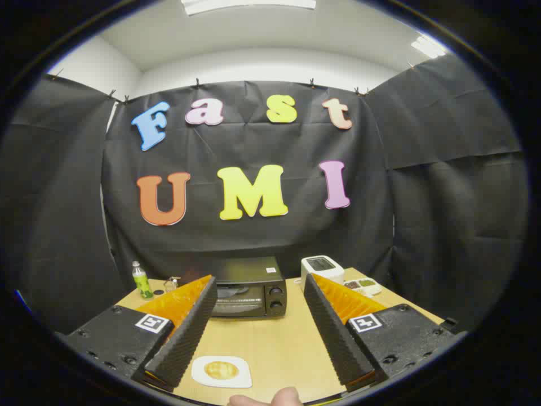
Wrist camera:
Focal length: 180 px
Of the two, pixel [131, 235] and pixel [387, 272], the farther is pixel [387, 272].
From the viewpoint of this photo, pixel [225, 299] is 471 millimeters away.
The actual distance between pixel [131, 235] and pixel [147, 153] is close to 546 millimeters.
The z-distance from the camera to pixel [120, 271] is 743 millimeters.
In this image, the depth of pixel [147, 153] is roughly 867 millimeters.
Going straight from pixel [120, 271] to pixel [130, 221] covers 369 millimeters.
